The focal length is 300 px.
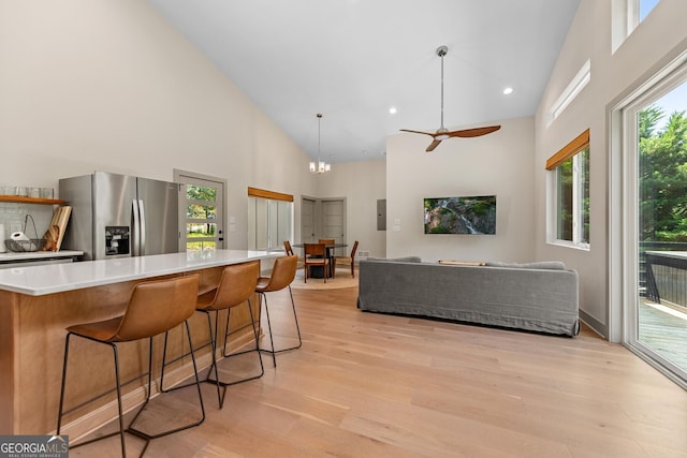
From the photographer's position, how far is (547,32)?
4012 millimetres

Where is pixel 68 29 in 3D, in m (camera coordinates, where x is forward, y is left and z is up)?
(3.38, 3.11, 2.25)

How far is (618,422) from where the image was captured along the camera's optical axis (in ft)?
5.53

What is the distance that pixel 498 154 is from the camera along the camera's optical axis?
6.16m

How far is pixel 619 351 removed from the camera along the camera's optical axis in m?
2.62

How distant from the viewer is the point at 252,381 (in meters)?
2.15

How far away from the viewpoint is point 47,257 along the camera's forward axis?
289cm

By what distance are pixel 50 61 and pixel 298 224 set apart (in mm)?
5543

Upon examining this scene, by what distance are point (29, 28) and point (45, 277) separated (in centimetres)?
333

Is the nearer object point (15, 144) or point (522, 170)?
point (15, 144)

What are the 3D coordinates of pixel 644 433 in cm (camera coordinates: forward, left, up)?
(159, -159, -109)

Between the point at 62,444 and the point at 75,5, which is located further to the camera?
the point at 75,5

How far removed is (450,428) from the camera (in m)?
1.64

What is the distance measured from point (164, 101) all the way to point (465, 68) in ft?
15.2

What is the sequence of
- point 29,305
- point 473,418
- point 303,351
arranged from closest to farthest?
point 29,305 < point 473,418 < point 303,351

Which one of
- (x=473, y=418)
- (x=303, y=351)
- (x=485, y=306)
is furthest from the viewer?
(x=485, y=306)

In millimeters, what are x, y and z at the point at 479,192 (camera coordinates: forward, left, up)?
(6316, -2860, 769)

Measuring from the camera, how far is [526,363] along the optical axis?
2.44m

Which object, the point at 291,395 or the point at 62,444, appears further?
the point at 291,395

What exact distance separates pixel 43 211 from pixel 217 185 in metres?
2.51

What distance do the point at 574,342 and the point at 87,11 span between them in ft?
21.1

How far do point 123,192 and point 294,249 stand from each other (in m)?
5.14

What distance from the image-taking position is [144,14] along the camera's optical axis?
4188mm
